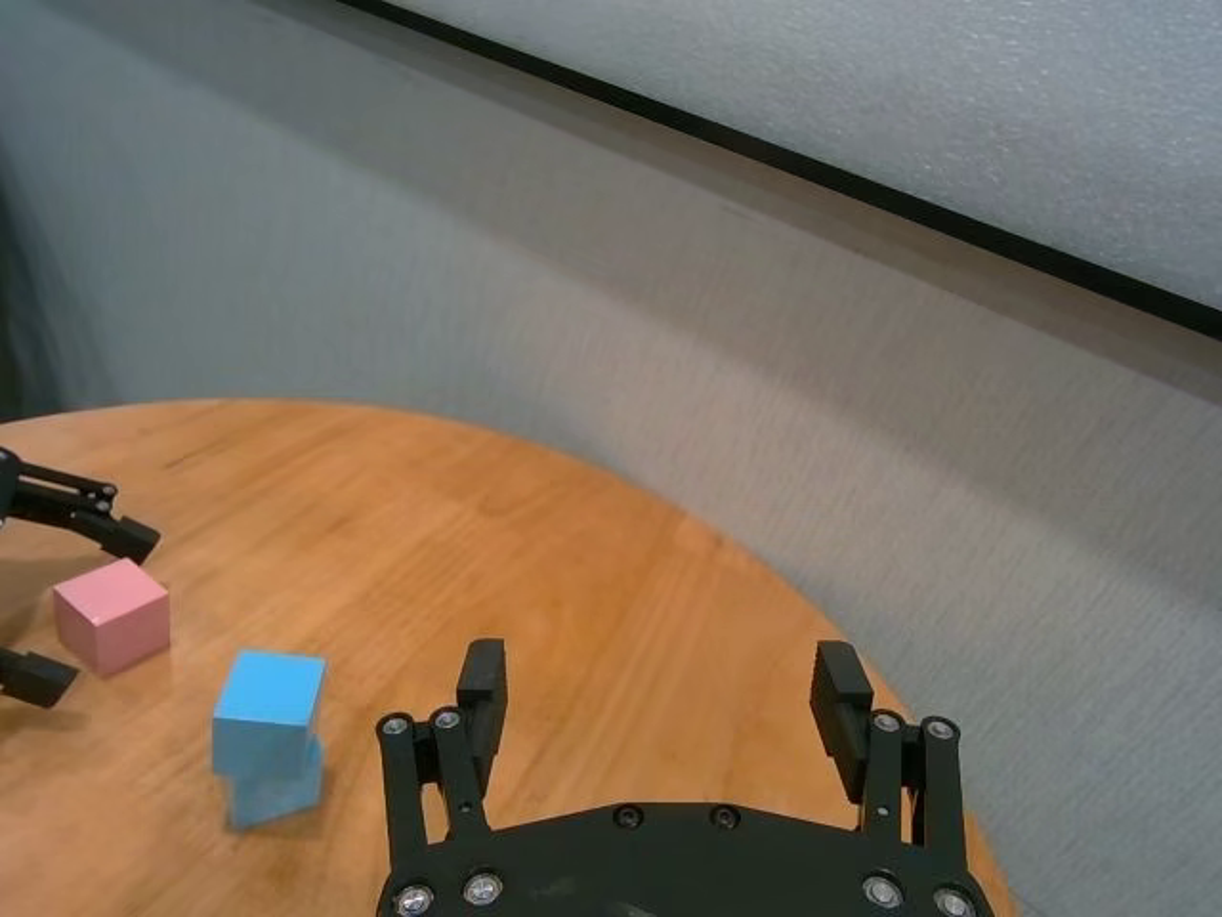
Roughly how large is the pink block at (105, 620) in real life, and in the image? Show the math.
Real size ~ 4.6 cm
Edges: (60, 639), (166, 596)
Apparent size = sqrt((166 - 60)**2 + (639 - 596)**2) = 114 px
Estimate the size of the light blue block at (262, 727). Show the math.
Real size ~ 4.2 cm
Edges: (254, 775), (275, 653)
Apparent size = sqrt((275 - 254)**2 + (775 - 653)**2) = 124 px
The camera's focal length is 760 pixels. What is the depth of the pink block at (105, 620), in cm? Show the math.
Distance = focal length * real size / apparent size = 760 * 4.6 / 114 = 30.7 cm
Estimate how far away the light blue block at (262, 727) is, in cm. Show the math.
Distance = focal length * real size / apparent size = 760 * 4.2 / 124 = 25.7 cm
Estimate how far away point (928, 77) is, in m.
0.368
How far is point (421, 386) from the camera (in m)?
0.678
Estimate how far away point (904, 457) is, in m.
0.448
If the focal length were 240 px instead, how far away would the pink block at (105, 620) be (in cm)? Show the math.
Distance = focal length * real size / apparent size = 240 * 4.6 / 114 = 9.7 cm
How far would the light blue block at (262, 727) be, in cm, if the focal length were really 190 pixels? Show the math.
Distance = focal length * real size / apparent size = 190 * 4.2 / 124 = 6.4 cm
